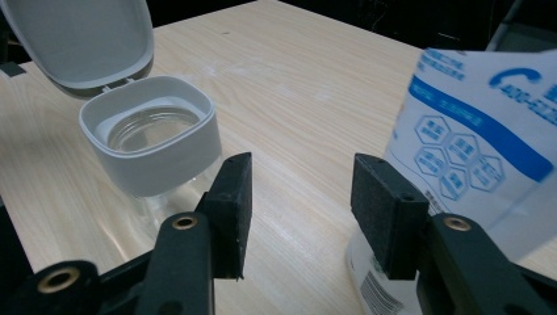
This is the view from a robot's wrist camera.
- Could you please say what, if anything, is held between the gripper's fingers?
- Nothing; the gripper is open.
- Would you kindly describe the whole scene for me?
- Two black gripper fingers reach over a table with a light wood-grain surface. On the left is a clear container with a grey rim and an open hinged lid, and on the right is a white package with blue printing. The background beyond the table is dark.
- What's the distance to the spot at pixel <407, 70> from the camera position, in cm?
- 44.6 centimeters
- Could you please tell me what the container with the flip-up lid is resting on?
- The container is resting on a light wood-grain table.
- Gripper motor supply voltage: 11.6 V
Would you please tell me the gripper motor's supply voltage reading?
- The gripper motor's supply voltage reads 11.6 V.
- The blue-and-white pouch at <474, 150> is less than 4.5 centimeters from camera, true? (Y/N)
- N
